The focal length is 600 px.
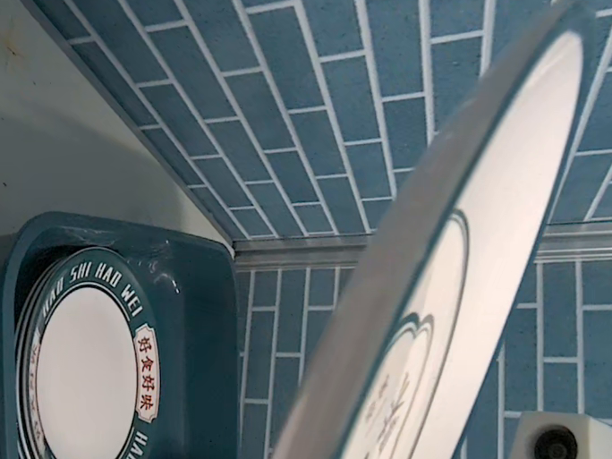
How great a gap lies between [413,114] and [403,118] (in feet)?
0.036

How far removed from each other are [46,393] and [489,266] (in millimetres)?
313

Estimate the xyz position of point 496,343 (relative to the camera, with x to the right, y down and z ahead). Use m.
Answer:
(0.058, 0.035, 0.198)

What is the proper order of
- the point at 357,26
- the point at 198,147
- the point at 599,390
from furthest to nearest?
the point at 599,390 > the point at 198,147 > the point at 357,26

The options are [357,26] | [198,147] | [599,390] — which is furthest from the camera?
[599,390]

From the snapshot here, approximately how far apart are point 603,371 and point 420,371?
0.681 m

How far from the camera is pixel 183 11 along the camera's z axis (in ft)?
1.545

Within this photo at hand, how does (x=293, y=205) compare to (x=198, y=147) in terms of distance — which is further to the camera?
(x=293, y=205)

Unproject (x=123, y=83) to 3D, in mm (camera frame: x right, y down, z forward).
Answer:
(-166, -117, 548)

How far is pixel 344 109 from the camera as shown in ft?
1.909

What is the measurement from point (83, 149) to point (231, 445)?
299 mm

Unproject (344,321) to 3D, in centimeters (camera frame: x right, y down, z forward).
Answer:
(0.4, 1.1, 7.6)

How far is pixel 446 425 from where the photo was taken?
190 millimetres

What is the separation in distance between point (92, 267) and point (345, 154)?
310 millimetres

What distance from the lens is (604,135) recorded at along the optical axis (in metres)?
0.616

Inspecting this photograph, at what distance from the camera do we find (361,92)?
56.0 cm

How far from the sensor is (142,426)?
478mm

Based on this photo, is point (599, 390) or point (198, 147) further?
point (599, 390)

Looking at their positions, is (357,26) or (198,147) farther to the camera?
(198,147)

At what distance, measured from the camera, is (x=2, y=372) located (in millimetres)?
268

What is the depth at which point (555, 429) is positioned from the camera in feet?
0.862

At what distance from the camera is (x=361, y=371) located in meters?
0.071

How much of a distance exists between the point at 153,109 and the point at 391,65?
218 millimetres
